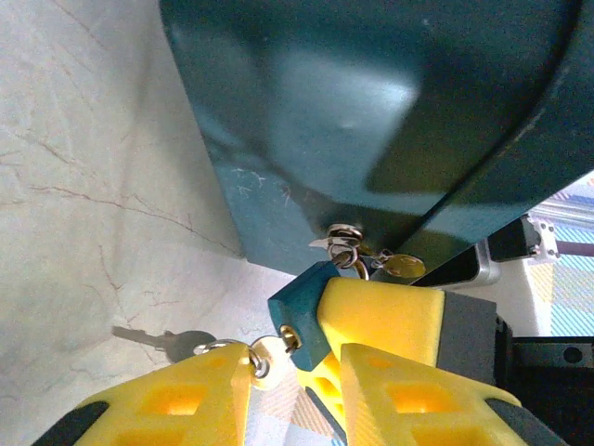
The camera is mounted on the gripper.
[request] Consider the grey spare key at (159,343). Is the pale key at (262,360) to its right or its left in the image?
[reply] Right
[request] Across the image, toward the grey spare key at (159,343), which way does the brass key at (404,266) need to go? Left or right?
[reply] Left
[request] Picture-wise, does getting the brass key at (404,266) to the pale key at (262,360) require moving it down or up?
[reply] Down
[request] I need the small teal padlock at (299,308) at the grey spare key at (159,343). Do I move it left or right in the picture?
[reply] Left
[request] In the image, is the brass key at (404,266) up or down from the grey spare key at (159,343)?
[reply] Up
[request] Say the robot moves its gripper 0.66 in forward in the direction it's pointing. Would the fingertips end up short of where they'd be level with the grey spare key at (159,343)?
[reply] Yes
